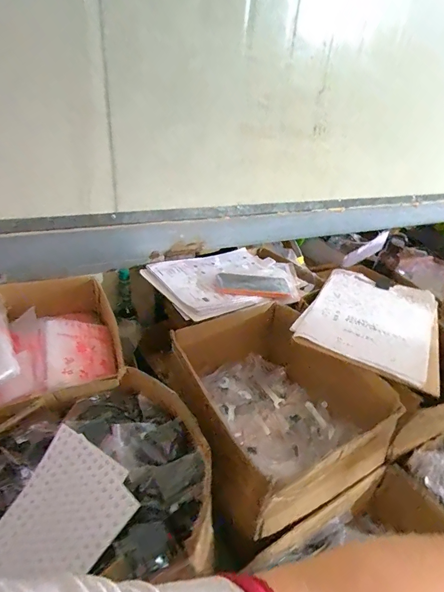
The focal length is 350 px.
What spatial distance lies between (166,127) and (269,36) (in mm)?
273

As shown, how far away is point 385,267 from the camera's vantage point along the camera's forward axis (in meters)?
1.119

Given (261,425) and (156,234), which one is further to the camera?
(156,234)

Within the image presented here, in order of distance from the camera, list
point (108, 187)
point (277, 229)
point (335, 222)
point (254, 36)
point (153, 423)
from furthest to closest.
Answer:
point (335, 222)
point (277, 229)
point (108, 187)
point (254, 36)
point (153, 423)

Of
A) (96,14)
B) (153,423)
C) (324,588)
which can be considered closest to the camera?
(324,588)

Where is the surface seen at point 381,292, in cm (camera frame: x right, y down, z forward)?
(34.5, -0.7, 75.2)

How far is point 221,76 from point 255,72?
0.267 feet

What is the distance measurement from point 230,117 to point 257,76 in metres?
0.097

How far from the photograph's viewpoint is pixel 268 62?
73.0 cm

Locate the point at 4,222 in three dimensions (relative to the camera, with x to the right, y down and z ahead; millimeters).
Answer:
(-405, -138, 648)

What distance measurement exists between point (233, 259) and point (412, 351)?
468 mm

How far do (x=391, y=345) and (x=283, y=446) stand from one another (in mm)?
254

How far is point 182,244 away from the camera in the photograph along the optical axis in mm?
845

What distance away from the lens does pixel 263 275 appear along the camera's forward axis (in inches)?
31.22

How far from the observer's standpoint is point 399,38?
2.704 feet

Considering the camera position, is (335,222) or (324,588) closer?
(324,588)

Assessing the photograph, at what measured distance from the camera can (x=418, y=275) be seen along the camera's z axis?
1.171 metres

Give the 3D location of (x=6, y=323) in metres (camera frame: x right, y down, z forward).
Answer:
(-0.414, 0.052, 0.670)

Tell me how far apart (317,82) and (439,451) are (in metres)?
0.790

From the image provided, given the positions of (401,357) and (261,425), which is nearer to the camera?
(401,357)

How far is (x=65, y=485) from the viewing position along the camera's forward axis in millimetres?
417

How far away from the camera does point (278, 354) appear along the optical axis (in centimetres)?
75.4

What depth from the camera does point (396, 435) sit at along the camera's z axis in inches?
21.25
